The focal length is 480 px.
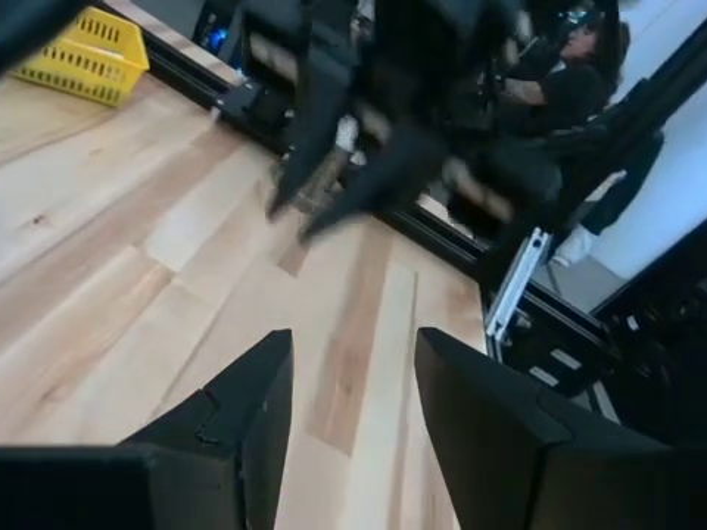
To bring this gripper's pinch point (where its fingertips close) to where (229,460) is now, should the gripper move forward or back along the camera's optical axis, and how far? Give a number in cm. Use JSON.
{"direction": "back", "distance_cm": 5.5}

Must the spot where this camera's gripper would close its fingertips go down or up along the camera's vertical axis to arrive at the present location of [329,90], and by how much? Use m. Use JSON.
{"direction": "up", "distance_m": 0.106}

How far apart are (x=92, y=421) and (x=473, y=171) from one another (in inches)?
9.61

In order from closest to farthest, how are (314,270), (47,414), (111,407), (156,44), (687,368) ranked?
(47,414), (111,407), (314,270), (156,44), (687,368)

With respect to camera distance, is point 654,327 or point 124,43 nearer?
point 124,43

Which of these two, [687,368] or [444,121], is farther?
[687,368]

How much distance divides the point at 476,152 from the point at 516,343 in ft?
1.731

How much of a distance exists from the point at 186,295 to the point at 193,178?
16.6cm

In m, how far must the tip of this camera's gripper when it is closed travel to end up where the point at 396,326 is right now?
0.380

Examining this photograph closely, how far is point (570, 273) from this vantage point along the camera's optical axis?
3.349 metres

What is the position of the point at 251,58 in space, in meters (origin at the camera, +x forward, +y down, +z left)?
(0.277, -0.122, 0.061)

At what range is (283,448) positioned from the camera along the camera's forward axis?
9.1 cm

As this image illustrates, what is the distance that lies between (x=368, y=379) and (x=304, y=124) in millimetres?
240

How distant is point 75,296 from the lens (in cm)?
30.0

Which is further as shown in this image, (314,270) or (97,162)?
(314,270)

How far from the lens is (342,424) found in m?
0.352

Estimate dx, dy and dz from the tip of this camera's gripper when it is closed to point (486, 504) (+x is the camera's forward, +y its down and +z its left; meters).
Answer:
(-0.034, 0.018, -0.020)

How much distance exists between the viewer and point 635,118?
534 millimetres

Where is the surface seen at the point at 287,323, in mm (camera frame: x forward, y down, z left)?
(399, 49, 56)

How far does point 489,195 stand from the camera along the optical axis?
25.1cm

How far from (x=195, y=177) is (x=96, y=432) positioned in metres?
0.292

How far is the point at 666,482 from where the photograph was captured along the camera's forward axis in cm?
4.3

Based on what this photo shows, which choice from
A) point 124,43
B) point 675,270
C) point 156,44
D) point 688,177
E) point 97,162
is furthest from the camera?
point 688,177

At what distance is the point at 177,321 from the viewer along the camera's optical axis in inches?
13.12

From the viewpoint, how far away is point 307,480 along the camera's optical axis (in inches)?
11.88

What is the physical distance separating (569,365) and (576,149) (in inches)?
12.44

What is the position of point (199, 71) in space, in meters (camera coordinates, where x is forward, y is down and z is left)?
(0.622, -0.259, 0.206)
